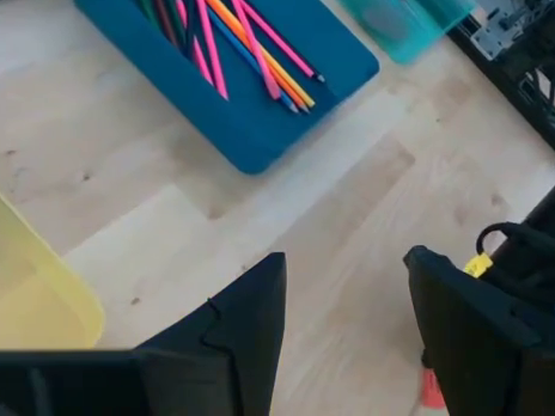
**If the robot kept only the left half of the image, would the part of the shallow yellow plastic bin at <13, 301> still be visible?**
yes

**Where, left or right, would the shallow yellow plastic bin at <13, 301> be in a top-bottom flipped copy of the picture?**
left

